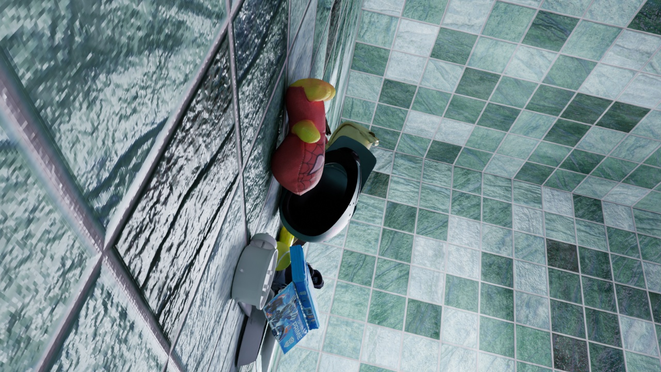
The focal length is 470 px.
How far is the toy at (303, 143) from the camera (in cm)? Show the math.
Edge pixels: (315, 78), (292, 192)
True size ≈ 21.6 cm
Size in the image = √((315 - 292)² + (192 - 78)²) = 116 px
Depth = focal length · true size / size in the image = 470 · 21.6 / 116 = 87.5 cm
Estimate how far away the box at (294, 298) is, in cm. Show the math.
Edge pixels: (299, 245), (285, 353)
True size ≈ 24.5 cm
Size in the image = √((299 - 285)² + (353 - 245)²) = 109 px
Depth = focal length · true size / size in the image = 470 · 24.5 / 109 = 105.6 cm
